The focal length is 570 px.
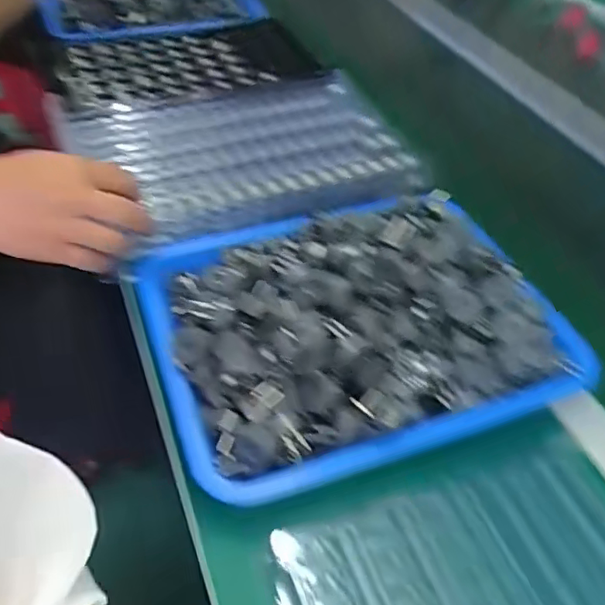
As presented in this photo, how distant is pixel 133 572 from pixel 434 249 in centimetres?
79.8

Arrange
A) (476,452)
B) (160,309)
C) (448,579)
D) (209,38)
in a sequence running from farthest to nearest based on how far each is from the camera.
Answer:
(209,38)
(160,309)
(476,452)
(448,579)

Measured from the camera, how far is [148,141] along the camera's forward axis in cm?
63.0

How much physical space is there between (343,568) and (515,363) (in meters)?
0.20

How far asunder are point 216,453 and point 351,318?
138mm

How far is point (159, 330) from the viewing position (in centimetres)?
53.6

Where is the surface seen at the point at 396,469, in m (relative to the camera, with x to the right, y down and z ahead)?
(0.063, 0.112, 0.382)

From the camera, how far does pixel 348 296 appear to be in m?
0.43

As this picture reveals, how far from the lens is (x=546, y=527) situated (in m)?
0.38

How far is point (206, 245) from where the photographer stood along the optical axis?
0.53 metres

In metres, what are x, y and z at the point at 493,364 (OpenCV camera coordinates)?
(0.147, 0.047, 0.439)

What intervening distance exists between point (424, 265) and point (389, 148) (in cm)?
24.4

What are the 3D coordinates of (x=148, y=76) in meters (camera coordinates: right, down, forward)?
(-0.215, -0.315, 0.800)

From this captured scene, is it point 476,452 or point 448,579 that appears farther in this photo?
point 476,452

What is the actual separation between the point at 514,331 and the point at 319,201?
0.24 metres

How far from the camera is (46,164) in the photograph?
0.46m

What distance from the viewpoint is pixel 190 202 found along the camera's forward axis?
574 mm

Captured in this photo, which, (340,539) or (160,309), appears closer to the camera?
(340,539)

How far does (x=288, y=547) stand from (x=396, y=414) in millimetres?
116

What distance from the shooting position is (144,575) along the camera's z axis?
37.19 inches

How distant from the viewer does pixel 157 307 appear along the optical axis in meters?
0.54

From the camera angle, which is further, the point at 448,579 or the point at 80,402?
the point at 80,402

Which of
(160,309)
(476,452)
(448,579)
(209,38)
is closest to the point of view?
(448,579)
